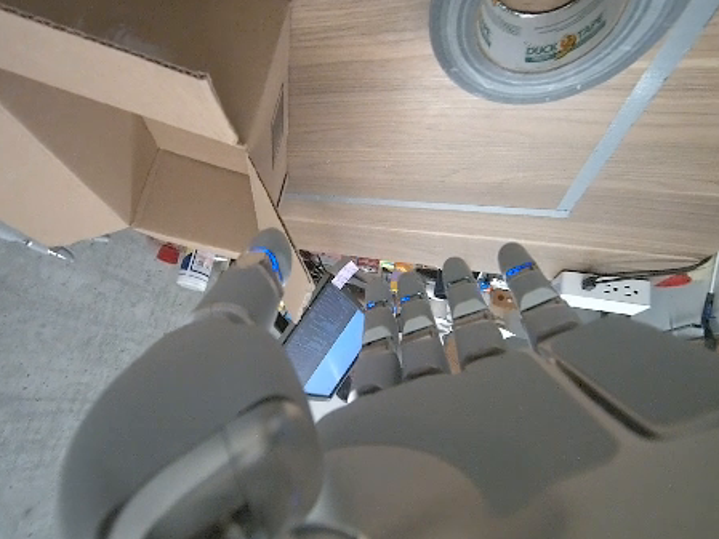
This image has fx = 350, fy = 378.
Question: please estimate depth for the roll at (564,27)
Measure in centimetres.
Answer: Around 26.1 centimetres.

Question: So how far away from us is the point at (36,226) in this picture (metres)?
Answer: It's roughly 0.431 metres from the lens.

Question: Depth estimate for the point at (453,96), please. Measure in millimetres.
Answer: That's 364 millimetres.

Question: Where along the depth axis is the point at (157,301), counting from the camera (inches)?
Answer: Approximately 53.0 inches.

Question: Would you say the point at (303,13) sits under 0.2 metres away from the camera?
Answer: nope

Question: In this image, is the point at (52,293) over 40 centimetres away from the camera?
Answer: yep

